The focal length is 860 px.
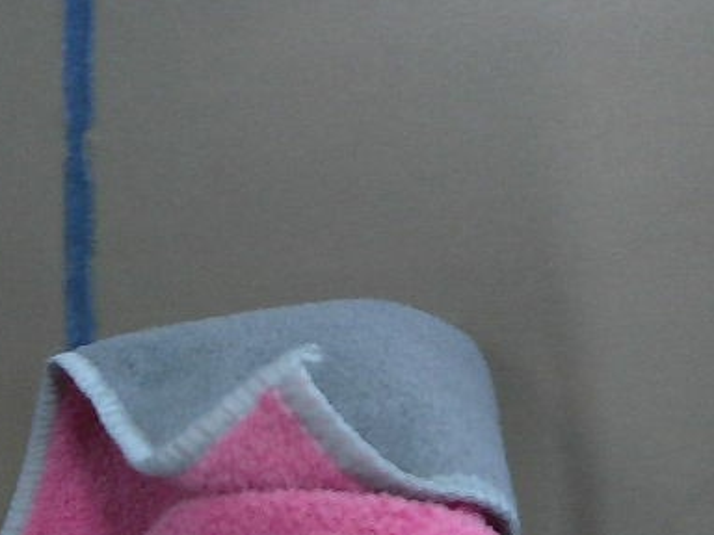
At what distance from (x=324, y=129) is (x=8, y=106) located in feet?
0.32

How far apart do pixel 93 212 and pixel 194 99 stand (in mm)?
46

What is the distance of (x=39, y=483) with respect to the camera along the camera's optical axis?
25.0 cm

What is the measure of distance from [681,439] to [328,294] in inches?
4.41

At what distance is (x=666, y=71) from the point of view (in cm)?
25.8

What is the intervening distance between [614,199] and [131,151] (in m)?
0.15

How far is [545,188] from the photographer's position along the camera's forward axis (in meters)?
0.26

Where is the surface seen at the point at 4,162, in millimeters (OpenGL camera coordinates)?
(-108, 32, -264)

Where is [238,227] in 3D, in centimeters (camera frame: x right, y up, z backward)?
(-3.6, 1.2, -26.0)

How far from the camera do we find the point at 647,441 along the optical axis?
251 millimetres

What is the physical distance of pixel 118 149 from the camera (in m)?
0.26

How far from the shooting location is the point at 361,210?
259mm

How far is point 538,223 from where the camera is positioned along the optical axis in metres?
0.26

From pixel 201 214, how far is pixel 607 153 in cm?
12.3

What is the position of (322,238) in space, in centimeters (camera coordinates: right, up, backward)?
(-1.0, 0.9, -25.9)

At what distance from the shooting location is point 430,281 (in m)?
0.26

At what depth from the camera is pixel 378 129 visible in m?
0.26

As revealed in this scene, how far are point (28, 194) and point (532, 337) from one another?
158mm
